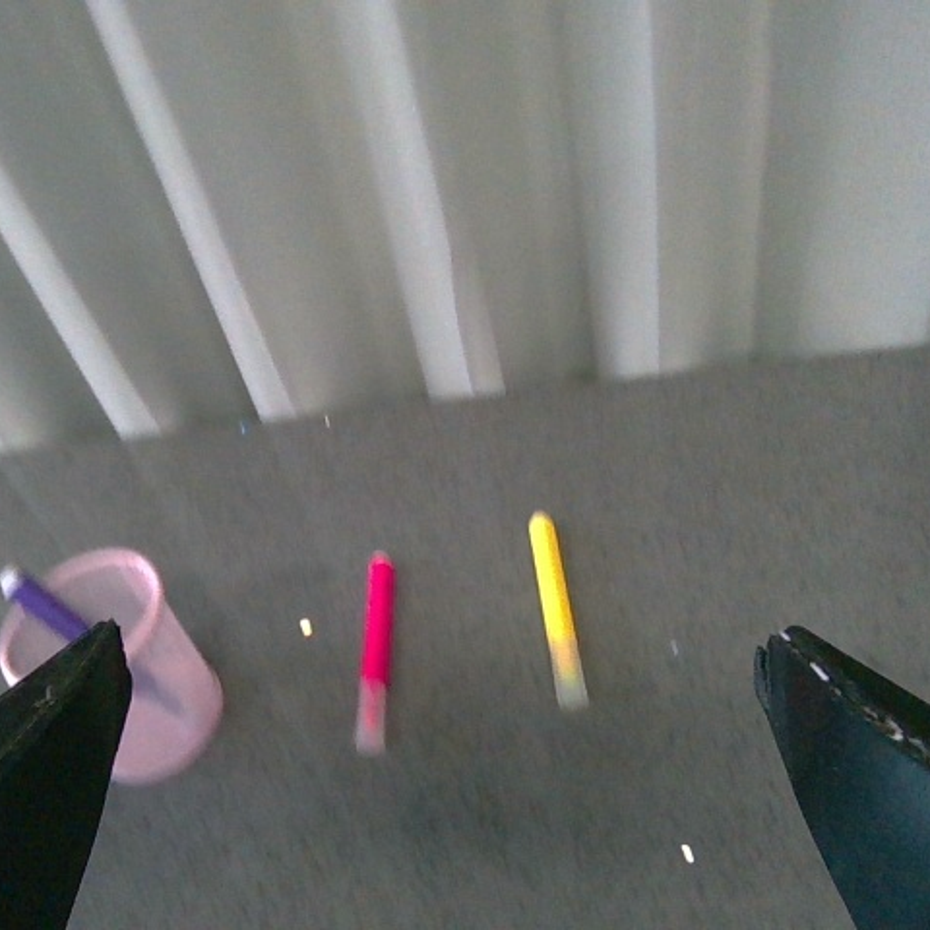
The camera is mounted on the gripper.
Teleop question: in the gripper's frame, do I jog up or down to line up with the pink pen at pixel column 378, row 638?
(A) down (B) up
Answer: A
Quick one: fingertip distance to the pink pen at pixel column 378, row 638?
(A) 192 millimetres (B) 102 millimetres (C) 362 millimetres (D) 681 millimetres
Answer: C
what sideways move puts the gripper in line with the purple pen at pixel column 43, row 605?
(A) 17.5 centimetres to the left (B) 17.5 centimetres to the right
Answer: A
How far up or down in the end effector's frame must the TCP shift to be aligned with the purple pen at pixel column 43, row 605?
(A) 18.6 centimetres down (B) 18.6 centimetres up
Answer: A
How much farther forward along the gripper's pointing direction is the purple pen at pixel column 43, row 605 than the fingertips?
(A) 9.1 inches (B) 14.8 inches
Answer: A
